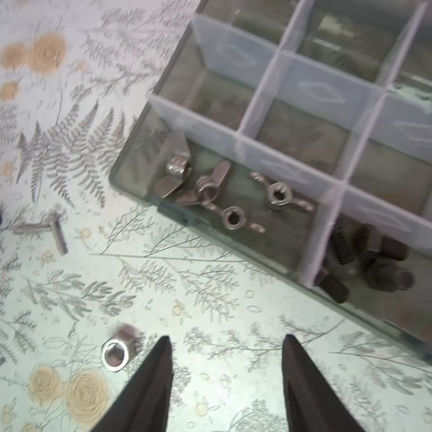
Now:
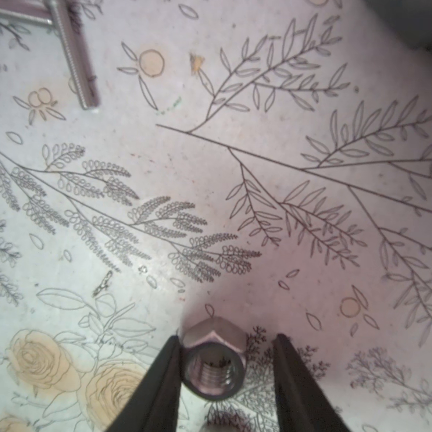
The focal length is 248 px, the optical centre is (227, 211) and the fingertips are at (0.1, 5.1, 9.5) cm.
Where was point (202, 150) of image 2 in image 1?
[107, 259]
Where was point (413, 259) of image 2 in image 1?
[195, 281]
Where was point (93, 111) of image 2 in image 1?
[65, 255]
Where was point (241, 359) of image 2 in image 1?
[127, 348]
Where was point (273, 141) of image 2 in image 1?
[132, 249]
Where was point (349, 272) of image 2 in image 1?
[172, 294]
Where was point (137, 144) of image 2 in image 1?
[82, 263]
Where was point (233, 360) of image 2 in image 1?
[123, 349]
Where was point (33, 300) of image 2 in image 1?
[41, 347]
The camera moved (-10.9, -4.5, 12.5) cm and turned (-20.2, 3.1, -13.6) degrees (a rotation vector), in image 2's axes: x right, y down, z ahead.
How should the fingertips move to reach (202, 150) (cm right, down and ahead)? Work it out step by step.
In image 1: (107, 259)
Lens distortion: small
Corrected for the turn = (107, 259) rotated by (20.2, -3.1, 13.6) degrees = (90, 139)
Disparity in x = 90 - 202 = -112 px
Pixels from centre = 90 - 227 = -137 px
Depth = (focal length * move right - pixels from centre * move ahead) / disparity = (248 * (-10.9) - (-137) * 12.5) / (-112) = (-2703.2 - (-1712.5)) / (-112) = -990.7 / (-112) = 8.8 cm
Right of the camera ≈ -0.9 cm
Down from the camera ≈ -2.0 cm
From the fingertips = (right, down, depth) - fingertips = (-0.9, -2.0, 8.8) - (0.1, 5.1, 9.5) = (-1.0, -7.1, -0.7) cm
Between the fingers? no
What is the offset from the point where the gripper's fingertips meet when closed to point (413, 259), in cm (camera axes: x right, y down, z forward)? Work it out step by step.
In image 1: (195, 281)
Lens distortion: small
Corrected for the turn = (195, 281) rotated by (20.2, -3.1, 13.6) degrees = (177, 182)
Disparity in x = 177 - 413 = -236 px
Pixels from centre = 177 - 227 = -50 px
Depth = (focal length * move right - pixels from centre * move ahead) / disparity = (248 * (-10.9) - (-50) * 12.5) / (-236) = (-2703.2 - (-625)) / (-236) = -2078.2 / (-236) = 8.8 cm
Right of the camera = (x - centre x) * depth / focal length = (413 - 227) * 8.8 / 248 = 6.6 cm
Down from the camera = (y - centre y) * depth / focal length = (259 - 211) * 8.8 / 248 = 1.7 cm
From the fingertips = (right, down, depth) - fingertips = (6.6, 1.7, 8.8) - (0.1, 5.1, 9.5) = (6.5, -3.4, -0.7) cm
Between the fingers? no
